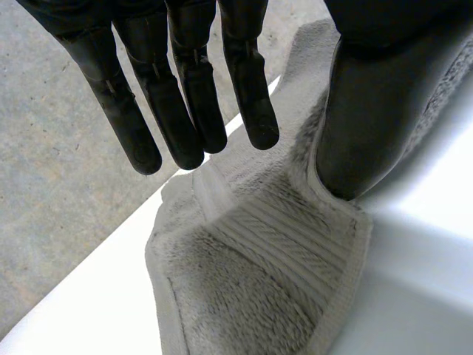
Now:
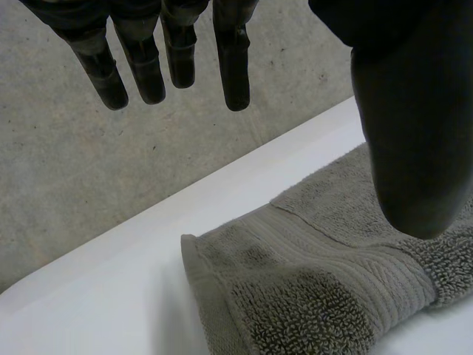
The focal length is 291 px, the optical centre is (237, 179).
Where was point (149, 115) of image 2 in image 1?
[102, 121]
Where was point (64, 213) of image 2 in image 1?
[41, 245]
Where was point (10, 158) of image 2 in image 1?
out of view
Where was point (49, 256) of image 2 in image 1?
[39, 293]
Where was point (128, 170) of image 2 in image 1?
[97, 183]
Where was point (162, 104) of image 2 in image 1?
hidden
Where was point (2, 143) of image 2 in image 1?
out of view
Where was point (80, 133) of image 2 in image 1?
[33, 158]
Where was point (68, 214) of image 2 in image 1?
[46, 245]
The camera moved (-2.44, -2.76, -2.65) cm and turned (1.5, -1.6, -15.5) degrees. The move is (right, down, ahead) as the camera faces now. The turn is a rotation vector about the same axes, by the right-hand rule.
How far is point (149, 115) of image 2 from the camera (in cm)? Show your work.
In image 1: (102, 121)
Lens distortion: small
Corrected for the turn = (102, 121) rotated by (-1.5, 1.6, 15.5) degrees = (131, 97)
Shift in x = 131 - 149 = -18 px
Pixels from centre = 131 - 237 = -106 px
Depth = (focal length * move right - pixels from centre * move ahead) / shift = (291 * (-2.44) - (-106) * (-2.65)) / (-18) = (-710.04 - 280.9) / (-18) = -990.94 / (-18) = 55.1 cm
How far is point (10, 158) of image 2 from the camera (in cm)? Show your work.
In image 1: out of view, so can't triangulate
Depth: about 48.4 cm
